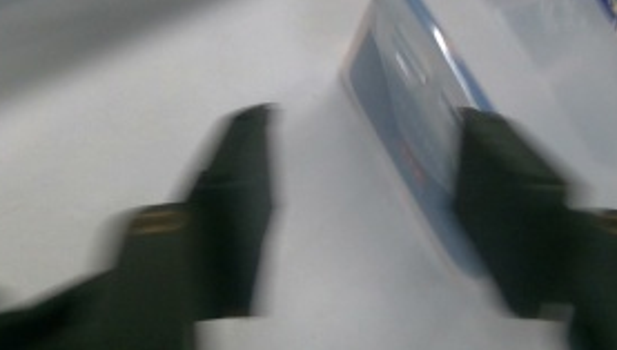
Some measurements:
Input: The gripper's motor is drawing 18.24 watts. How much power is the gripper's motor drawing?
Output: The gripper's motor is drawing 18.24 watts.
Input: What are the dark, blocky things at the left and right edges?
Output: The gripper's fingers
Input: What distance separates the point at x=7, y=257 from the camera in cm? Just the number.
Output: 15.7
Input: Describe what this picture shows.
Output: A blurry view of two dark gripper fingers over a pale surface, with a flat blue and pale rectangular item near the right finger and something translucent in the top right corner.
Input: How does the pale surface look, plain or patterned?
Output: Plain, with no clear pattern
Input: Compared with the container seen at x=573, y=34, is the point at x=562, y=221 closer to the camera?
Output: Yes
